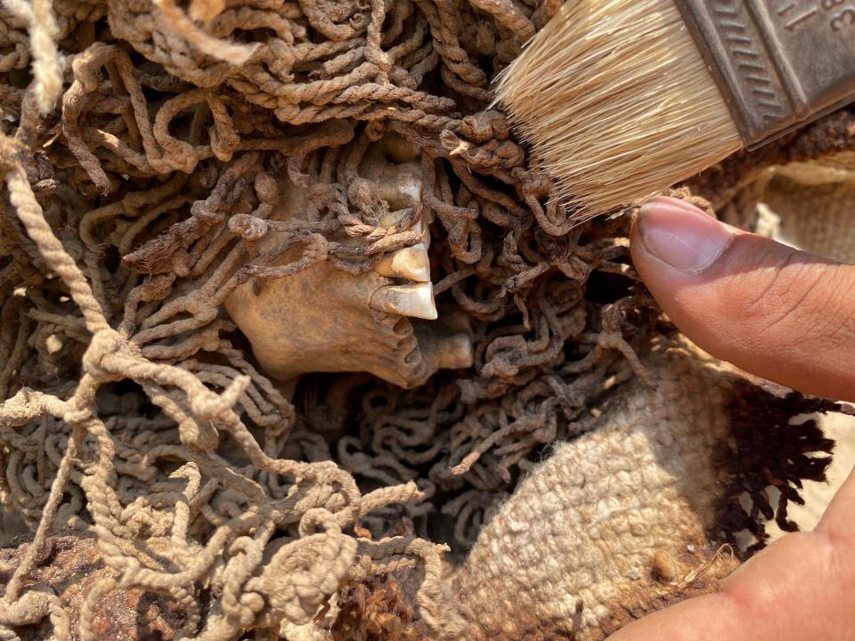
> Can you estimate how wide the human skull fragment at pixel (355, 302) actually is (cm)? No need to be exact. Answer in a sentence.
The width across the human skull fragment at pixel (355, 302) works out to 4 cm.
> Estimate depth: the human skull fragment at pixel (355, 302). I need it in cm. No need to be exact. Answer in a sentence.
The human skull fragment at pixel (355, 302) lies at roughly 13 cm from the camera.
